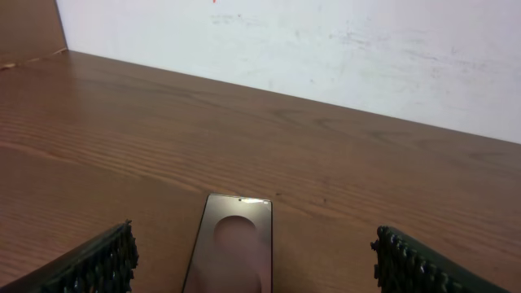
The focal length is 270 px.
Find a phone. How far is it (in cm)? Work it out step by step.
Pixel: (230, 264)
Edges: (195, 243), (271, 243)
Size in pixels = 271 − 195 = 76 px
Physical size ≈ 7.7 cm
Depth = focal length × physical size / size in pixels = 270 × 7.7 / 76 = 27.4 cm
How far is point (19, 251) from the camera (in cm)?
22.9
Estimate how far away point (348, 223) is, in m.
0.319
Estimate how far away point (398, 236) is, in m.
0.083
